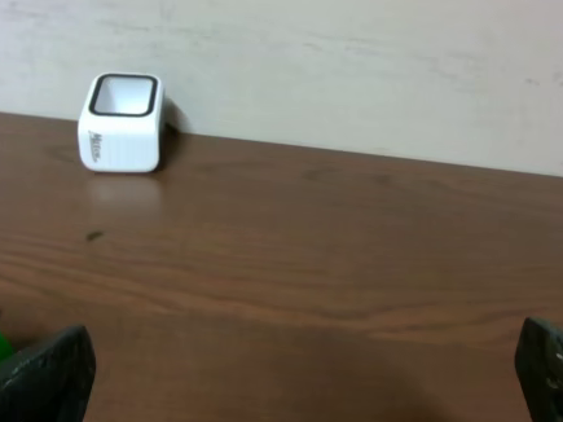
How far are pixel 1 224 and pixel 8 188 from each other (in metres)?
0.070

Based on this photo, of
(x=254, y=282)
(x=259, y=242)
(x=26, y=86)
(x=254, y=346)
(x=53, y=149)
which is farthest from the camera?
(x=26, y=86)

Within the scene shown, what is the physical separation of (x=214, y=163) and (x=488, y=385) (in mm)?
386

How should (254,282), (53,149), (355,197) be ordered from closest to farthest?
(254,282), (355,197), (53,149)

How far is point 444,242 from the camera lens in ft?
1.409

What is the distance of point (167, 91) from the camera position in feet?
1.942

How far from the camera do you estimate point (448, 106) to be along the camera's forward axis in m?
0.561

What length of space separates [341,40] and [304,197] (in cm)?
21.4

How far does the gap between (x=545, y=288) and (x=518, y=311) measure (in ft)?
0.178

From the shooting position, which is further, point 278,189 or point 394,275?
point 278,189

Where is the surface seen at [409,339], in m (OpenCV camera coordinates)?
(0.097, 0.098, 0.316)

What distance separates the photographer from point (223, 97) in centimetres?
58.9

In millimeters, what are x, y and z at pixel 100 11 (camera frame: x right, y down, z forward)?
(-234, -259, 546)

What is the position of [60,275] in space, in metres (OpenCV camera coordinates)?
(-0.180, 0.052, 0.348)

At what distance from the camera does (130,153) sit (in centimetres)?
48.6

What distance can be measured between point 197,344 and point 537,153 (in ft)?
1.773

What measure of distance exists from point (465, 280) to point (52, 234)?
0.381 metres

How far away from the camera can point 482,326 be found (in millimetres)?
332

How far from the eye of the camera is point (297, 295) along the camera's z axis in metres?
0.347

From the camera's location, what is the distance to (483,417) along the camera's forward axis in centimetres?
26.5

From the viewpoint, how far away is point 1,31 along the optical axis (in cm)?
57.4

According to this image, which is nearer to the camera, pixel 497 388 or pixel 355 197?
pixel 497 388

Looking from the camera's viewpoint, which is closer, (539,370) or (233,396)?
(539,370)
